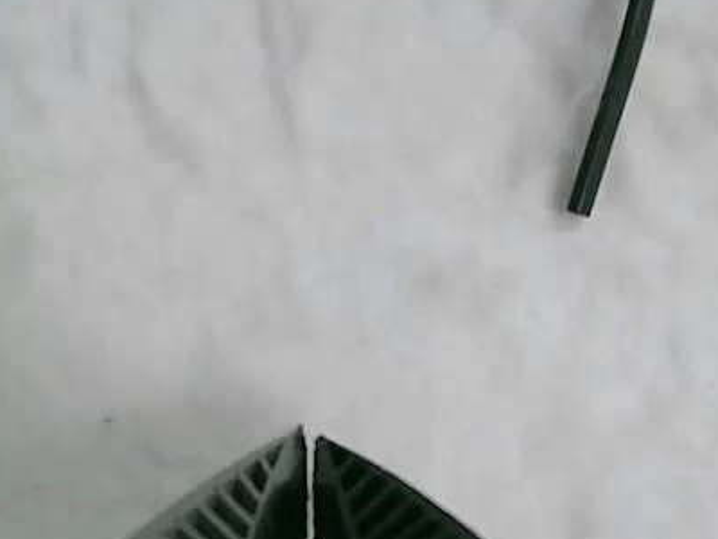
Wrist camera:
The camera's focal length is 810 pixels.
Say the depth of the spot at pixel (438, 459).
15.5cm
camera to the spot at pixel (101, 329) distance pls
15.8cm
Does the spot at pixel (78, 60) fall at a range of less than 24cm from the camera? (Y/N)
Y
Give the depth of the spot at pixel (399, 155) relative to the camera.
16.4cm
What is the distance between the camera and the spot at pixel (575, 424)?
15.8cm
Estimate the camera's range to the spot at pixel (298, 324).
16.0cm
